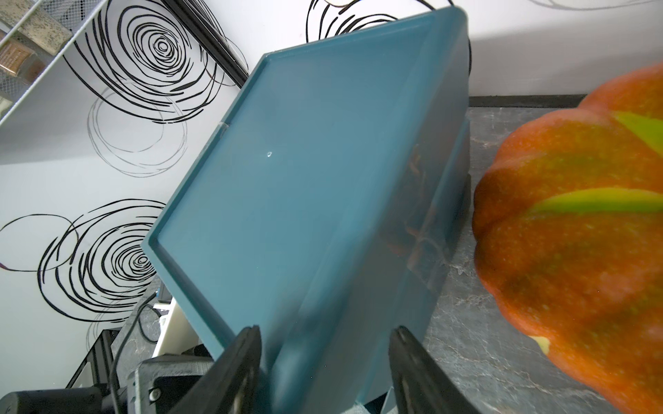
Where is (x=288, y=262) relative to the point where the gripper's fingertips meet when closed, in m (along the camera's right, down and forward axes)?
(-0.019, -0.024, 0.023)

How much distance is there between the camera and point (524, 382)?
0.21 m

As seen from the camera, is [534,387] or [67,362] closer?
[534,387]

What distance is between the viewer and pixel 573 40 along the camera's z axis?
26.7 cm

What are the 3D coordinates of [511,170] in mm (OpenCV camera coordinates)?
(144, -25, 177)

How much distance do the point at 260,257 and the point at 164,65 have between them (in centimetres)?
65.9

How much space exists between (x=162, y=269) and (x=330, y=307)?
0.13 metres

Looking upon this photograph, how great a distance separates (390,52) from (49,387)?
956mm

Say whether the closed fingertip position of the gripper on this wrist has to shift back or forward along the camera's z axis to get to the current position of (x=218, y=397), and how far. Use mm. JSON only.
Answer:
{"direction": "back", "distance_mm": 35}

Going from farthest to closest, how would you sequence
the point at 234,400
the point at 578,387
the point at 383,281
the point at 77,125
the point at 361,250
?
the point at 77,125 > the point at 578,387 > the point at 383,281 > the point at 361,250 > the point at 234,400

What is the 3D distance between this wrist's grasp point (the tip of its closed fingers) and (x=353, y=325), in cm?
1.5

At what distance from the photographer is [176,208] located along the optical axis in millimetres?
195

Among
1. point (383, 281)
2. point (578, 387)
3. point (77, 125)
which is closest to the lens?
point (383, 281)

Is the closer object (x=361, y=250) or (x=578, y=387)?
(x=361, y=250)

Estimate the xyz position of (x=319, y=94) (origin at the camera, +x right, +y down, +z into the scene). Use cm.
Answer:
(-0.4, -7.4, 16.4)

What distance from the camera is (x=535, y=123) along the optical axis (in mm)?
181

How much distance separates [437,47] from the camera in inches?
4.74

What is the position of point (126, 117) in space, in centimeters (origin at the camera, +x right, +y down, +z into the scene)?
(-46.1, -19.0, 53.6)

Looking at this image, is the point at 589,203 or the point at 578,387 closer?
the point at 589,203

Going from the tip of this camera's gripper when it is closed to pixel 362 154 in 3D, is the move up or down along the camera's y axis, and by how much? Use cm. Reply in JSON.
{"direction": "up", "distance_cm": 7.6}

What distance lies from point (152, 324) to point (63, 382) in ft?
1.03

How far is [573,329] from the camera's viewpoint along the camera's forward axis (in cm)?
13.6

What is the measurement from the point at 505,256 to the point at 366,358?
0.12 metres

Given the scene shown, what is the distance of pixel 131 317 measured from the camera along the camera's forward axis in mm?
569

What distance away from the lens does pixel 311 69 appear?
0.595ft

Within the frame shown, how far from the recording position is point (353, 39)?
0.555 feet

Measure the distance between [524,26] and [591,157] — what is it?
23.3 cm
